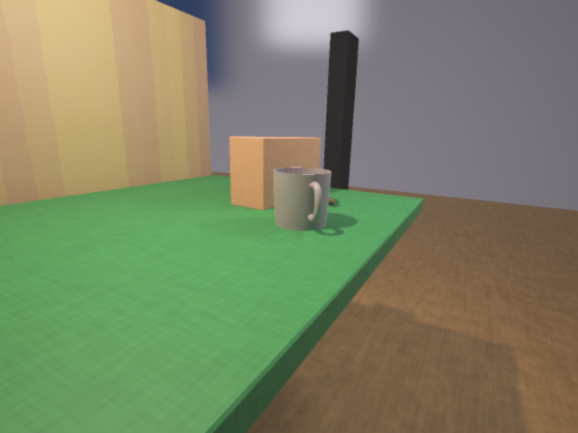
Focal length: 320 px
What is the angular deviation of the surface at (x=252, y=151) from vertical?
0 deg

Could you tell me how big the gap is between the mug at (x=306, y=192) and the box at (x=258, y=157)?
2.3 inches

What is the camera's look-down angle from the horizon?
15 deg

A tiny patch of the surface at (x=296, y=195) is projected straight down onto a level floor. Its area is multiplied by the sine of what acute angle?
2 deg

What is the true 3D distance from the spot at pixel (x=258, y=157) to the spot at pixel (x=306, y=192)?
6.1 inches

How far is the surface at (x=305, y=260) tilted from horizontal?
0 deg

